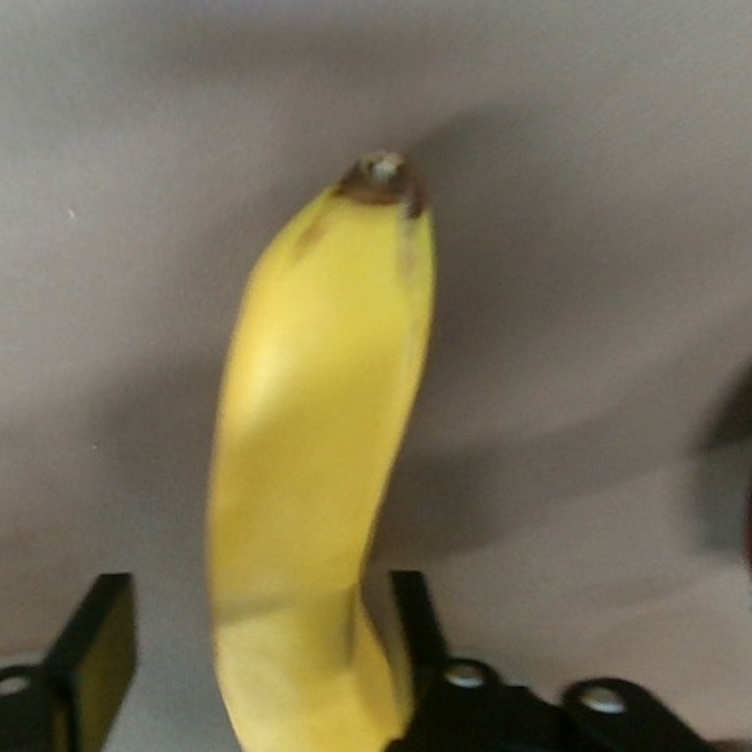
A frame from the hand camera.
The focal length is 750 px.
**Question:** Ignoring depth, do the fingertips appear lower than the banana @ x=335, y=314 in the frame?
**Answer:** Yes.

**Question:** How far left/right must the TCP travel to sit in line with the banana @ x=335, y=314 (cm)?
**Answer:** About 1.5 cm to the right.

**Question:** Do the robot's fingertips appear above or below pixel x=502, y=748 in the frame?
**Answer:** In the frame, the robot's fingertips are above pixel x=502, y=748.

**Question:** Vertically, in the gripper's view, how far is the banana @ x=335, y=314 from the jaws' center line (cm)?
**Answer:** A correction of 6.8 cm up.

